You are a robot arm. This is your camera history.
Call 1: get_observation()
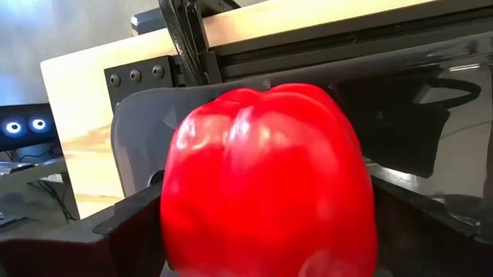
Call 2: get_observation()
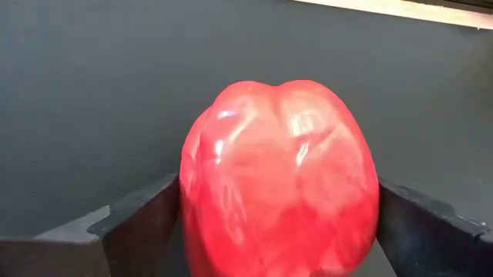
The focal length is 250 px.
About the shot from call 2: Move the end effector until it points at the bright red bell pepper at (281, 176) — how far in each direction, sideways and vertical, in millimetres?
right by 1 mm and up by 16 mm
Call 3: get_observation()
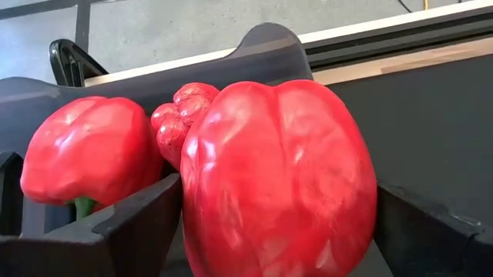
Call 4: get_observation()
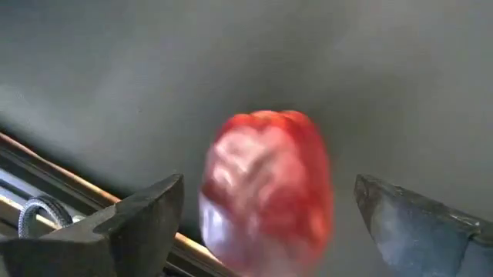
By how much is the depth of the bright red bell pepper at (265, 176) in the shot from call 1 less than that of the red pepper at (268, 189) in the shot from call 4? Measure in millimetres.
42 mm
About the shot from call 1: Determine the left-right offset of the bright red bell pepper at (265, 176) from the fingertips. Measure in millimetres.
left by 5 mm
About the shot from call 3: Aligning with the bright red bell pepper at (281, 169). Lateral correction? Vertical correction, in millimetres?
right by 1 mm and up by 19 mm
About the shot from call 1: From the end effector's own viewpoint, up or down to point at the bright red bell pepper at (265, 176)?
up
